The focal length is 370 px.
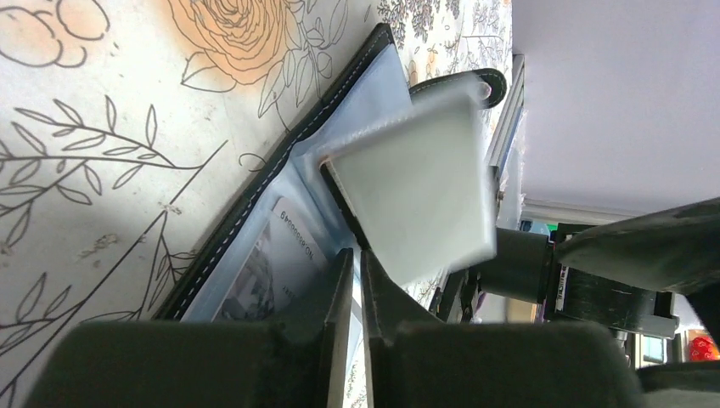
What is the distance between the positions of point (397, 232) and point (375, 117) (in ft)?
0.171

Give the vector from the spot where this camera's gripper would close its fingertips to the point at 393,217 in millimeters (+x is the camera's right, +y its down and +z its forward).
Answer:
(14, -15, -16)

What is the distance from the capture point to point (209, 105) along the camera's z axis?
9.1 cm

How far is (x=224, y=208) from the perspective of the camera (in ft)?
0.326

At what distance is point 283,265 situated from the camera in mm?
115

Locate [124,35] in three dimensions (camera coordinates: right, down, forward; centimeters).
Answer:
(-4.8, -3.5, 7.2)

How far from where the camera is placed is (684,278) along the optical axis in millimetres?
115

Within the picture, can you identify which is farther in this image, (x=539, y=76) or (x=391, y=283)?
(x=539, y=76)

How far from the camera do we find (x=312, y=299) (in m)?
0.090

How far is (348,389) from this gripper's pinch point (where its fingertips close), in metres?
0.074

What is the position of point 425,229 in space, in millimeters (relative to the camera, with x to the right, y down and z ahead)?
(24, 8, 138)

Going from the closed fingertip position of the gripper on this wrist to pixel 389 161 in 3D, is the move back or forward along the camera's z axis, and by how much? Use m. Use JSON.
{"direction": "back", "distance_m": 0.030}

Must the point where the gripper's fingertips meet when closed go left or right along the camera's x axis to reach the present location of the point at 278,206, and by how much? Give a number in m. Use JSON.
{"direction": "left", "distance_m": 0.023}

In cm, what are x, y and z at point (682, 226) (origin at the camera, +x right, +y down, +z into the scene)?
(8.6, 0.5, 9.7)

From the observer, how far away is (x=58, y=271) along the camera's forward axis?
0.223ft

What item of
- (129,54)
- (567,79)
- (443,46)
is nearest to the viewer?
(129,54)

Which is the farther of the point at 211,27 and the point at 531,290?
the point at 531,290

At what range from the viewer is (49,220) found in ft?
0.215

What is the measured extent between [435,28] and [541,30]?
0.337 m

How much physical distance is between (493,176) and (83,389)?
383 millimetres

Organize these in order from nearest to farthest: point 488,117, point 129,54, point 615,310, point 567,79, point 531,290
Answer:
point 129,54 < point 615,310 < point 531,290 < point 488,117 < point 567,79

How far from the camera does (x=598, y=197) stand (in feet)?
1.994

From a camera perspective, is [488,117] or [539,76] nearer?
[488,117]

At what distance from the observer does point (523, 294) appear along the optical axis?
307mm

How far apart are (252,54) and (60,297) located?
0.073 metres

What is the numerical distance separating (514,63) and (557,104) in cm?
9.6
